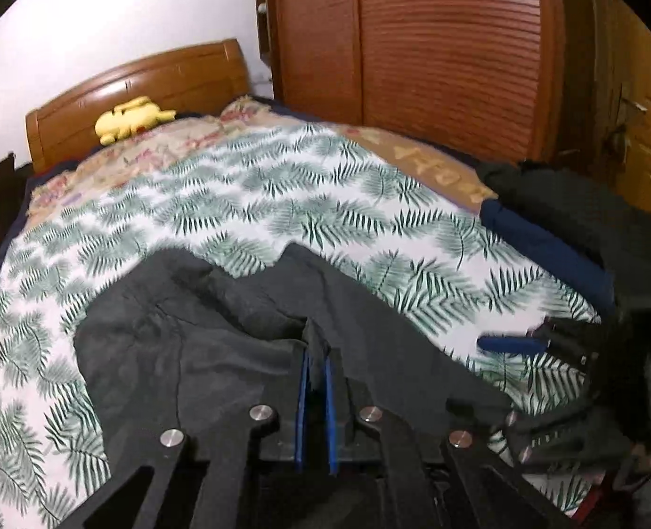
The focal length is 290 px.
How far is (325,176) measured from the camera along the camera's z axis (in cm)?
60.8

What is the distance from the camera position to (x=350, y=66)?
91.5 centimetres

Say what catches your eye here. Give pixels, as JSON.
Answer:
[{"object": "dark garment", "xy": [208, 345]}]

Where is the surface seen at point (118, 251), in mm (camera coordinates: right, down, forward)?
(-414, -33, 473)

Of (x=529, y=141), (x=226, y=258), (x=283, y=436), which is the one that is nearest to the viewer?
(x=283, y=436)

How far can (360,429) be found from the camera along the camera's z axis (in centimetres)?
7.1

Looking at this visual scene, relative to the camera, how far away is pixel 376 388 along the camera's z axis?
0.702 ft

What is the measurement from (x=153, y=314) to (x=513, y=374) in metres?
0.384

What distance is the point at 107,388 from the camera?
0.605ft

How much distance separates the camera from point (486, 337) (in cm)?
20.6

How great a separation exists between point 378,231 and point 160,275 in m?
0.336

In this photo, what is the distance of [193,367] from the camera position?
21.7cm

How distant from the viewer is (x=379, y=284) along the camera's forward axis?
375 mm

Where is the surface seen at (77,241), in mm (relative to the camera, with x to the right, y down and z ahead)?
(-611, -68, 518)

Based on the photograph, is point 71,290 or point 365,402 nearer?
point 365,402

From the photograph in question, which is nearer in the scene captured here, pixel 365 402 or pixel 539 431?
pixel 365 402

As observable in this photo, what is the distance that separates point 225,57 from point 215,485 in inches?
80.11
